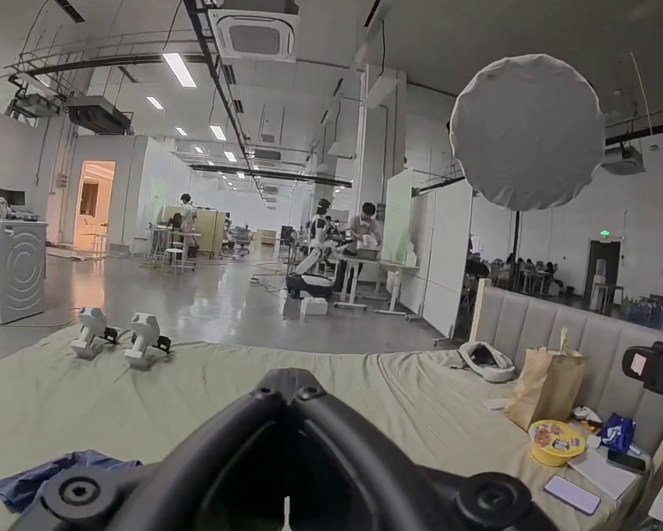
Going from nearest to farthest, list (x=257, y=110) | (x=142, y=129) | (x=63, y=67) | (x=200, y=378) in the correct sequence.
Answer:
(x=200, y=378), (x=63, y=67), (x=142, y=129), (x=257, y=110)

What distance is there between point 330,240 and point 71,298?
12.181 ft

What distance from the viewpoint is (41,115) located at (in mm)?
4178

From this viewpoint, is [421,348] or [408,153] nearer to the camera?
[421,348]

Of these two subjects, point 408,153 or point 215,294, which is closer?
point 215,294

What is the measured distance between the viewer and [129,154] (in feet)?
19.096

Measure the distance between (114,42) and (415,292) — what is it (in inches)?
313.46

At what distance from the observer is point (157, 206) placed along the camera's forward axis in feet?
21.735

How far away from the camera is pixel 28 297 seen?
5.350 ft

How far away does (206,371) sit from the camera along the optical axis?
37.60 inches

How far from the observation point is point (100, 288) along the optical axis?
3.238m

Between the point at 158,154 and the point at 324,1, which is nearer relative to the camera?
the point at 324,1

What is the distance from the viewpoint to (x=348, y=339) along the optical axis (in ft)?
10.072

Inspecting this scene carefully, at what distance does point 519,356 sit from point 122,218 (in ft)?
25.018

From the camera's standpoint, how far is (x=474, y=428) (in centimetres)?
78.3

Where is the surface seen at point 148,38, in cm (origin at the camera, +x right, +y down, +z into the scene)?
(-372.3, -479.4, 428.1)

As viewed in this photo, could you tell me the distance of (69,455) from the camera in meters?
0.364

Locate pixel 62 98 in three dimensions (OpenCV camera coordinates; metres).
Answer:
(-6.005, -3.752, 4.197)

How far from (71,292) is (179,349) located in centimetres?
302.2

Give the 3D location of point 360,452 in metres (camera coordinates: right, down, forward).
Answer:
(0.009, 0.047, 0.067)

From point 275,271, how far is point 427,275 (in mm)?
3550

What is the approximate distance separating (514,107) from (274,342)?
2.552 metres

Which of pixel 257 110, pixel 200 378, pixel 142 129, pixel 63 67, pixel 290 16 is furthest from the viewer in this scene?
pixel 257 110
